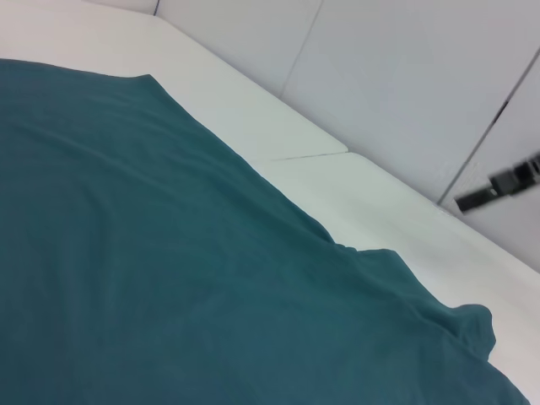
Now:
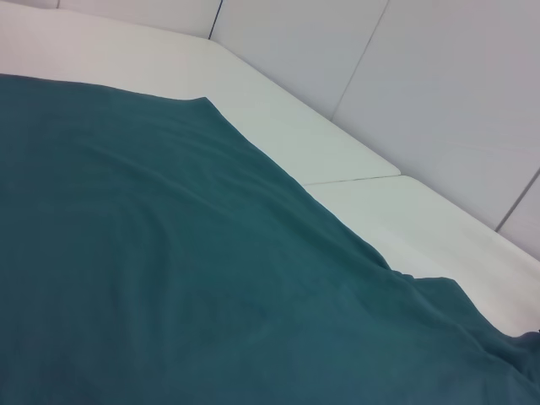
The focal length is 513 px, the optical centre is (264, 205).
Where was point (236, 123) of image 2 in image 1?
[182, 101]
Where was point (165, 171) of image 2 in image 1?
[107, 150]
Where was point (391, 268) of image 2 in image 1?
[335, 242]
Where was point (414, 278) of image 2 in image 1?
[357, 250]
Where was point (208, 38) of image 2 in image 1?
[153, 14]
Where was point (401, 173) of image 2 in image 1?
[348, 150]
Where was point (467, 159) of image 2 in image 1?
[409, 135]
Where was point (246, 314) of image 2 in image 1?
[190, 290]
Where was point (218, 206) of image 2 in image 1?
[162, 185]
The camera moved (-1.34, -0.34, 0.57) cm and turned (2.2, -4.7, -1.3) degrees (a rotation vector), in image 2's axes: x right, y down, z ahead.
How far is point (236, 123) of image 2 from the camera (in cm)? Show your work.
Same point in image 1: (182, 101)
Lens distortion: small
Corrected for the turn = (182, 101) rotated by (-2.2, 4.7, 1.3) degrees = (227, 121)
Parallax in x = 227 - 236 = -9 px, too small to triangulate
Depth ≈ 78.3 cm
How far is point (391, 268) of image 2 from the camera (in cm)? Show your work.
Same point in image 1: (335, 242)
Lens distortion: small
Corrected for the turn = (335, 242) rotated by (-2.2, 4.7, 1.3) degrees = (378, 265)
Parallax in x = 378 - 391 = -13 px
Pixels from centre = 378 - 264 = 114 px
Depth = (focal length * move right - pixels from centre * move ahead) / parallax = (513 * (-1.34) - 114 * 0.57) / (-13) = (-687.42 - 64.98) / (-13) = -752.4 / (-13) = 57.9 cm
